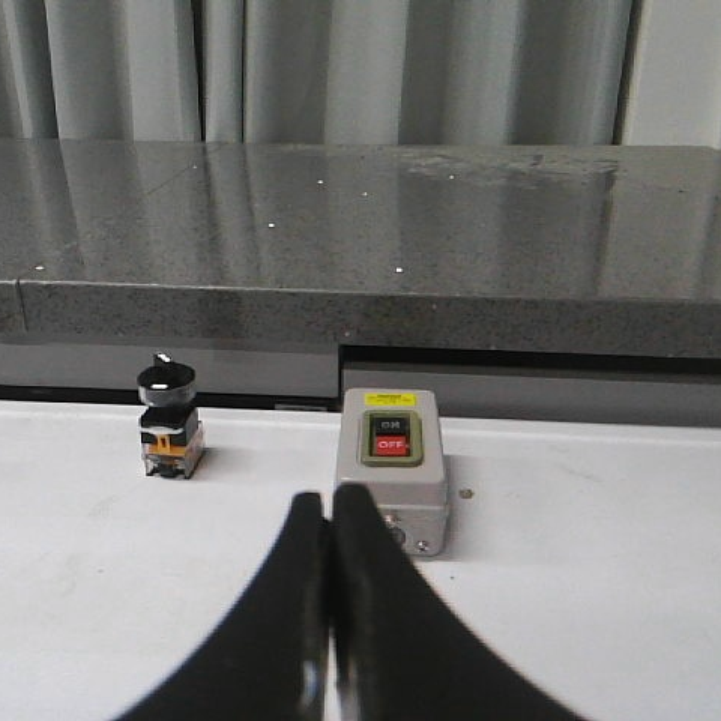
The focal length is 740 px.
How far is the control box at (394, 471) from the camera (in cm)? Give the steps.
Physical size ≈ 5.6 cm
Endpoints: (337, 471), (445, 471)
Size in pixels = 445 − 337 = 108 px
Distance = focal length × physical size ÷ size in pixels = 740 × 5.6 ÷ 108 = 38.4 cm
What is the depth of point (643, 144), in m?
1.02
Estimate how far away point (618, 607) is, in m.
0.36
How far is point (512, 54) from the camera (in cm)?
100.3
